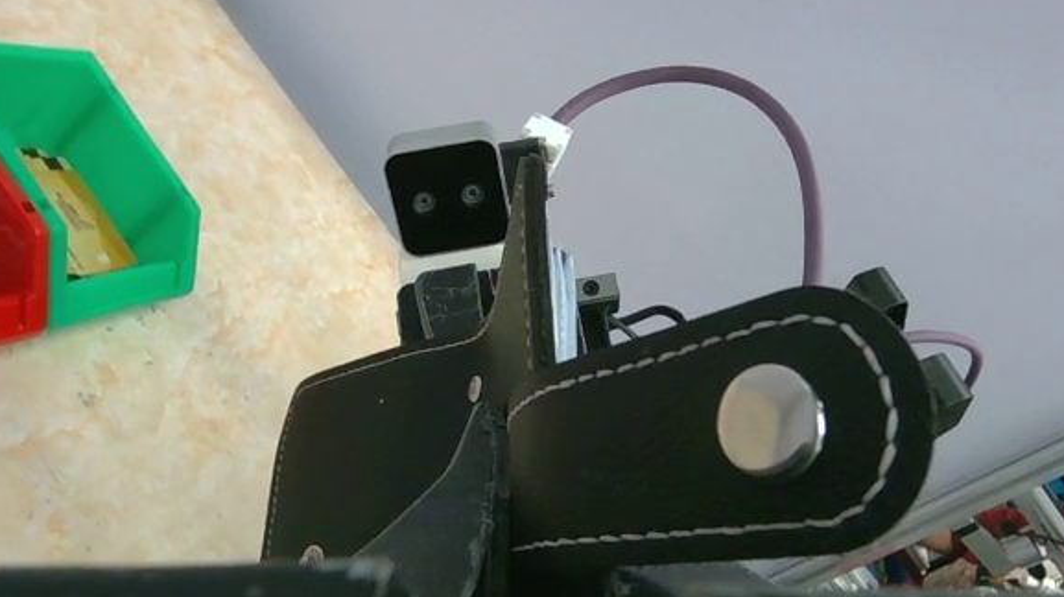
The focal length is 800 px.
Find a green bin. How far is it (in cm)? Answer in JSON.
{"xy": [39, 93], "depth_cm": 54.3}
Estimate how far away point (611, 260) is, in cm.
92.4
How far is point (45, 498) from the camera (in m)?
0.453
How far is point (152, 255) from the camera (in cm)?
58.2
